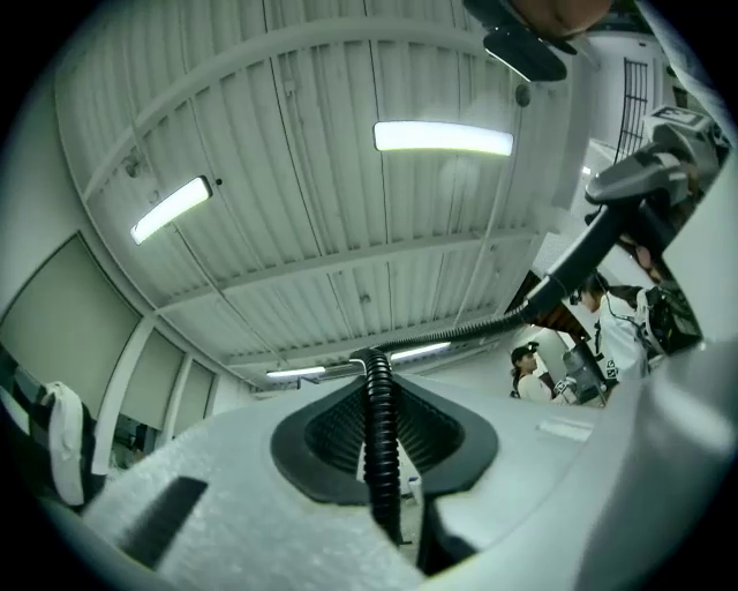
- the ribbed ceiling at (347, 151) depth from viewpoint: 1.22 metres
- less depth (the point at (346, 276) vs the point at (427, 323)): The point at (346, 276)
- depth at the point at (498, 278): 2.77 metres
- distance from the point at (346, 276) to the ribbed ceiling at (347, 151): 1.35 metres
